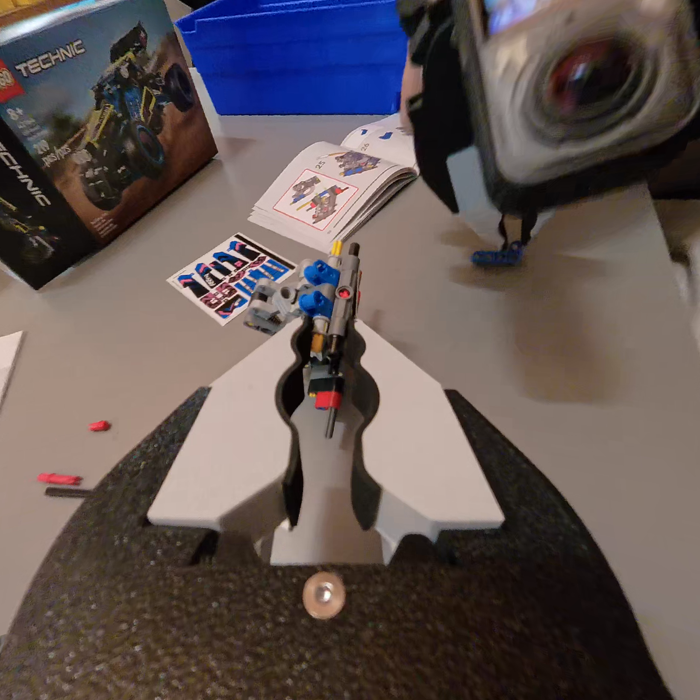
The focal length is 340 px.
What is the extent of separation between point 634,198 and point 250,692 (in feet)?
1.26

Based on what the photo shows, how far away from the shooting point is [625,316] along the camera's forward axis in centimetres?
22.4

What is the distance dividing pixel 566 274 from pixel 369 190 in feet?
0.55

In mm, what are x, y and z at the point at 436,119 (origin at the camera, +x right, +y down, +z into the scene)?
(38, -103, 161)

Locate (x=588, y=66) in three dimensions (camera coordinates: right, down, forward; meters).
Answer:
(0.052, -0.062, 0.081)

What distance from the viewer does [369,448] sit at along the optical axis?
7.8 cm

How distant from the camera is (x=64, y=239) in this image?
289 millimetres

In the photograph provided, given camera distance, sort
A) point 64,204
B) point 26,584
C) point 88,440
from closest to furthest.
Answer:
point 26,584 < point 88,440 < point 64,204

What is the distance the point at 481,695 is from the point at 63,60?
1.353 feet

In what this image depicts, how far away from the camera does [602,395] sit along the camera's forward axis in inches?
7.60

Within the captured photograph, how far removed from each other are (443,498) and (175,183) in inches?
16.78

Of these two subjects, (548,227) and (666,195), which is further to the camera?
(666,195)

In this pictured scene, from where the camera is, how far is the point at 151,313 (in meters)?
0.26

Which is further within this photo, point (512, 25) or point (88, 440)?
point (88, 440)

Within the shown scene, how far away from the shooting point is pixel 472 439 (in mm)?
82

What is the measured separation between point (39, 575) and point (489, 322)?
0.28 meters

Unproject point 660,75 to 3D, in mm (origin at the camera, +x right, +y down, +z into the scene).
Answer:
(63, -56, 77)

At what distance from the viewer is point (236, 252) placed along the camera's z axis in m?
0.30

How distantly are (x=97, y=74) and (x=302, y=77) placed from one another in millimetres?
239

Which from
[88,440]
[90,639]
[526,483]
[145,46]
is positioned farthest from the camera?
[145,46]

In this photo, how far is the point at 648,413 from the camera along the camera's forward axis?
18.6 cm

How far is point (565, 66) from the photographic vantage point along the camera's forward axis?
0.271 ft

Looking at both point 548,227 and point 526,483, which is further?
point 548,227
